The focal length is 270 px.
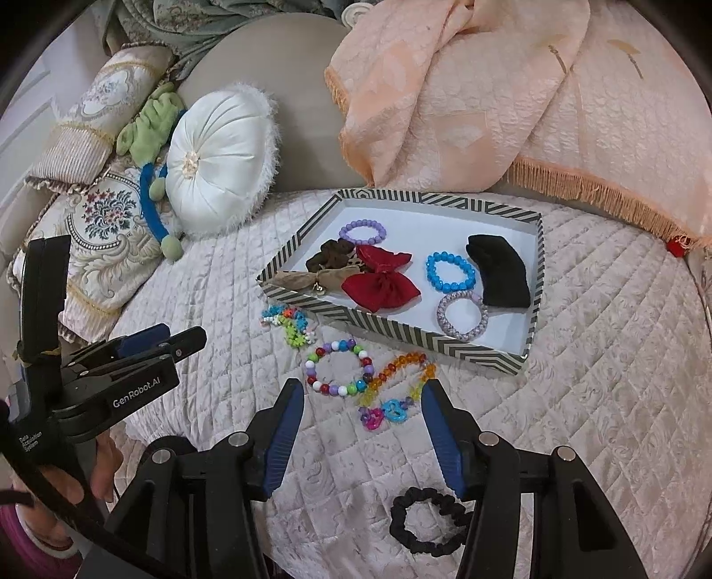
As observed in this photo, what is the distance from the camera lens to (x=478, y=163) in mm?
356

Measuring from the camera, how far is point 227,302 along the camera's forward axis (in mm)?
397

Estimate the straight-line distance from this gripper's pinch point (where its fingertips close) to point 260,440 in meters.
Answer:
0.062

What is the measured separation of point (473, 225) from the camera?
35.3 centimetres

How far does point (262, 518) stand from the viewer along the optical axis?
195mm

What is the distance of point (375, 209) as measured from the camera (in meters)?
0.432

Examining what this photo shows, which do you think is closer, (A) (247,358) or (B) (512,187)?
(A) (247,358)

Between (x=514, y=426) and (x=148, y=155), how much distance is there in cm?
101.3

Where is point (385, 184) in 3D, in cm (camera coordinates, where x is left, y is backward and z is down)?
(-5.2, -47.5, -24.9)

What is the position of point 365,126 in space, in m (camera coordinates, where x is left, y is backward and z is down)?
(-0.012, -0.383, -0.319)

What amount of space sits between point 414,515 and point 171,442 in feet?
1.005

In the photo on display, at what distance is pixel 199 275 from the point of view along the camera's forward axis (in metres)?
0.471

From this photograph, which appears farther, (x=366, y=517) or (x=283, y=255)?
(x=283, y=255)

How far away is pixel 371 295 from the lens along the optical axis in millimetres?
283

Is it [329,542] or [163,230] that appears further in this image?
[163,230]

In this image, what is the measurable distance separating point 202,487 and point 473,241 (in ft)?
1.096

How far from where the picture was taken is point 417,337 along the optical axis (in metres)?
0.251

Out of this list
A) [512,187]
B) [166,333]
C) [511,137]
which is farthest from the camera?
[512,187]

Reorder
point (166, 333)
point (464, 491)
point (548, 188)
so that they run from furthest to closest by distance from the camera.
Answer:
point (548, 188) > point (166, 333) > point (464, 491)

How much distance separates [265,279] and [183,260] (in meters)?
0.365

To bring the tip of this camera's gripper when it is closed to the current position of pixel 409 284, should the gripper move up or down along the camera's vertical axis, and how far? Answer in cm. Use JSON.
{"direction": "up", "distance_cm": 7.2}

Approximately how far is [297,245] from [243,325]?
0.140m

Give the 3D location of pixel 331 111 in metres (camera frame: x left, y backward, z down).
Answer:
(0.053, -0.440, -0.413)

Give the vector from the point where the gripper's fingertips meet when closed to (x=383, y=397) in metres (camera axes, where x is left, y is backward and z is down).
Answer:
(-0.022, -0.116, 0.038)

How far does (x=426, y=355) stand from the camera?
0.851 ft

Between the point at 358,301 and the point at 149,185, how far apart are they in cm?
73.4

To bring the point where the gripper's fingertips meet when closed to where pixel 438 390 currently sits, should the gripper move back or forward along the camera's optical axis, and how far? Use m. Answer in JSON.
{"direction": "back", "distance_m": 0.025}
